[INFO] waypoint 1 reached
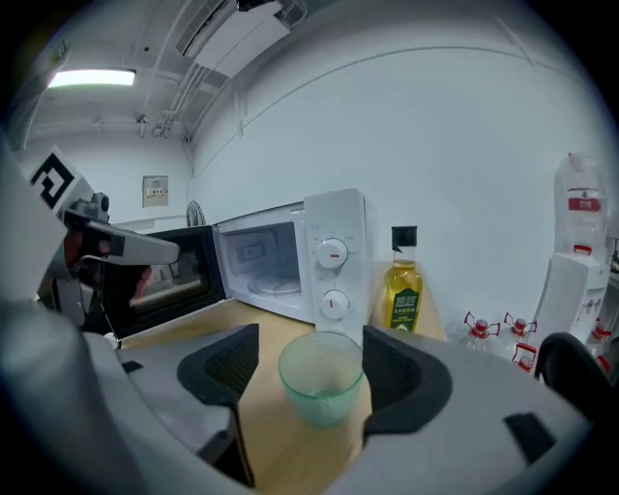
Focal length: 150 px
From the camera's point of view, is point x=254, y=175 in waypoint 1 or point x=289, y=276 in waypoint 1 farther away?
Point x=254, y=175 in waypoint 1.
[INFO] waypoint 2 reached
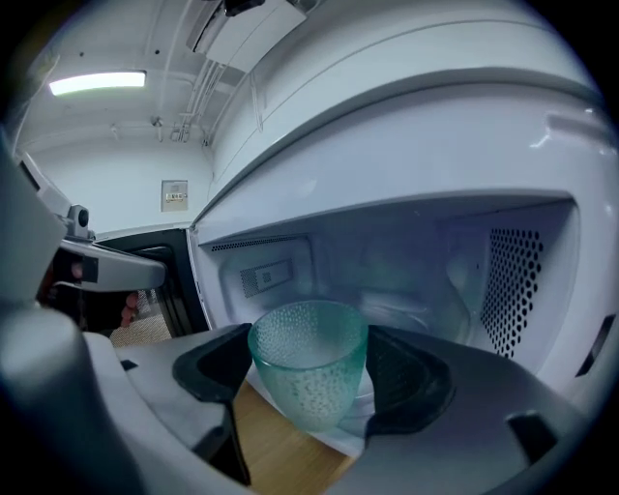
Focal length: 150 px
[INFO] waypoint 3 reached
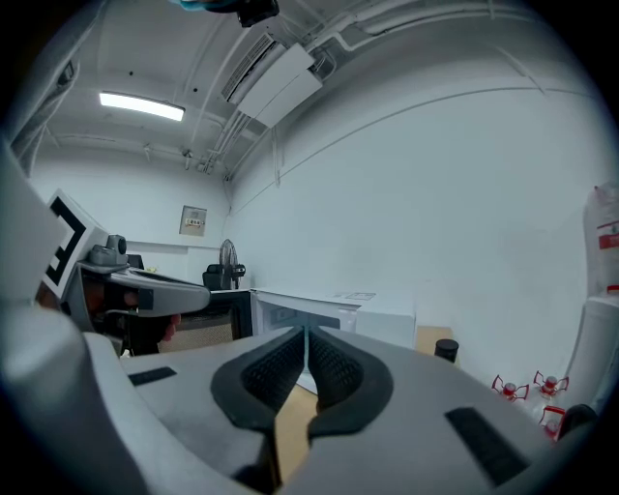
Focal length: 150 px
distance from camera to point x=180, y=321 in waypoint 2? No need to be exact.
159 millimeters.
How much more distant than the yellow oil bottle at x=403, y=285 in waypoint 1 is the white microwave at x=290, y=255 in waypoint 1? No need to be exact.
444 millimeters.
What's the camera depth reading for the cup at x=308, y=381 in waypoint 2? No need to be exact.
57 millimeters.
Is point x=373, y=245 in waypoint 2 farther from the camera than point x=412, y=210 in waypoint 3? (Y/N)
N.
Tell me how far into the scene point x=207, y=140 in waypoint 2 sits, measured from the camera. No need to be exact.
1931 millimeters.
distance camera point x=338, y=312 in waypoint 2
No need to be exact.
100 millimeters.
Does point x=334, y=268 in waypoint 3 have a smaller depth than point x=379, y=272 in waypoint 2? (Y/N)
N.
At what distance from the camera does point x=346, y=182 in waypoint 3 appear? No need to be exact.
994 millimeters.
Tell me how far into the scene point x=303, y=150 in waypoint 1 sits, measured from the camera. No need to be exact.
905 millimeters.
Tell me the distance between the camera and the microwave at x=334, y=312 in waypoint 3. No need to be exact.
252 millimeters.
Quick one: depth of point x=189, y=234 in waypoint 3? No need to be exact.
2129 millimeters.
